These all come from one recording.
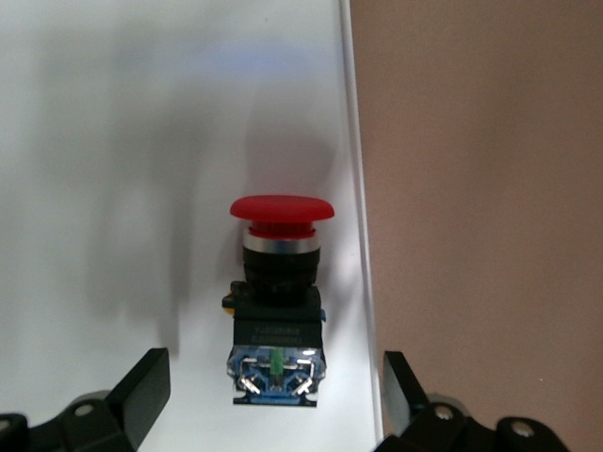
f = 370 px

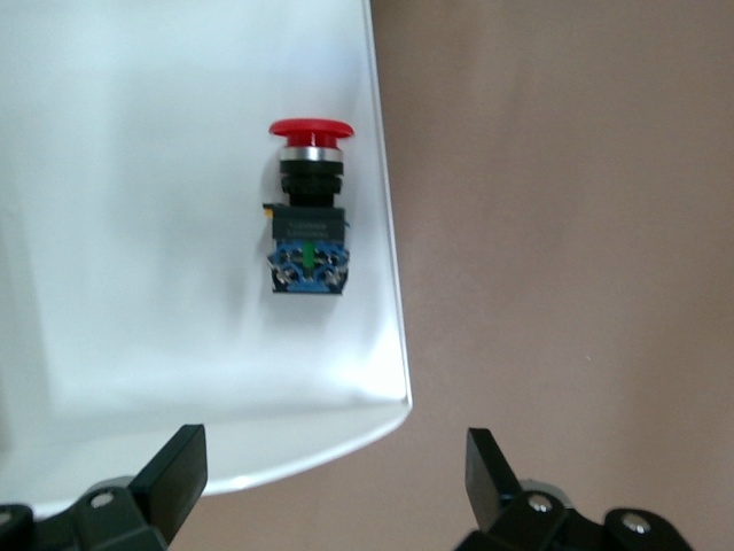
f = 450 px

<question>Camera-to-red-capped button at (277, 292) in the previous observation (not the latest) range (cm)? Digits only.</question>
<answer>14.5</answer>
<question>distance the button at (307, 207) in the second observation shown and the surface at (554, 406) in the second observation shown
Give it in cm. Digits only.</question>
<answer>30.0</answer>
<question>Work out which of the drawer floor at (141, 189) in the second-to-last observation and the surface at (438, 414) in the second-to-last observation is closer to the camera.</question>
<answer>surface at (438, 414) in the second-to-last observation</answer>
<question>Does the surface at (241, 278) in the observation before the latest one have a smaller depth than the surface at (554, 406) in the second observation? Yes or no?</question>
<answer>yes</answer>
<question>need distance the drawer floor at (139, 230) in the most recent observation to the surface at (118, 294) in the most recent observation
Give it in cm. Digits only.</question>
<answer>3.6</answer>
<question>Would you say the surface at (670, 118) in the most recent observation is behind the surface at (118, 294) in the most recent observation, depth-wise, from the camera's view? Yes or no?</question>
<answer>yes</answer>
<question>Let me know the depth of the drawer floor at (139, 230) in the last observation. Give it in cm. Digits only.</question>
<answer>22.8</answer>
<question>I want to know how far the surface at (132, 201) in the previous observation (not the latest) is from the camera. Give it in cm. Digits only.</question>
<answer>18.6</answer>
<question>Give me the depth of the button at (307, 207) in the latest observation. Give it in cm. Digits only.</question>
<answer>19.7</answer>
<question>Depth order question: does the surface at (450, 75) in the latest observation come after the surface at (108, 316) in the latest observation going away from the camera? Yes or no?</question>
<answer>yes</answer>
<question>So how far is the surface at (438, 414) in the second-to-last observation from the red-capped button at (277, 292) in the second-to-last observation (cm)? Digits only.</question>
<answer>7.0</answer>
